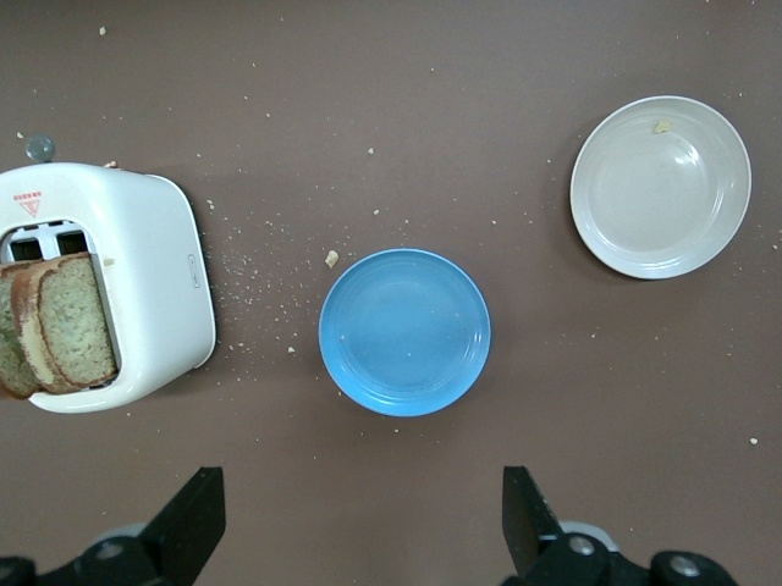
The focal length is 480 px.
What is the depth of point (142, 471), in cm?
60.5
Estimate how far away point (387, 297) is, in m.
0.560
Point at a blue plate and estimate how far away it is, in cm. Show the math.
Pixel: (405, 331)
Endpoints: (318, 333), (490, 333)
Apparent size = 490 − 318 = 172 px
Real size ≈ 20.0 cm
Distance from the camera = focal length × real size ÷ apparent size = 480 × 20.0 ÷ 172 = 55.8 cm
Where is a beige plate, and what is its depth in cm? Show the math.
Pixel: (660, 186)
Endpoints: (659, 95), (659, 278)
Apparent size = 278 − 95 = 183 px
Real size ≈ 20.2 cm
Distance from the camera = focal length × real size ÷ apparent size = 480 × 20.2 ÷ 183 = 53.0 cm
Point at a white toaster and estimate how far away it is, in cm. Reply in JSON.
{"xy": [147, 281], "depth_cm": 43.0}
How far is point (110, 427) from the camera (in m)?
0.597
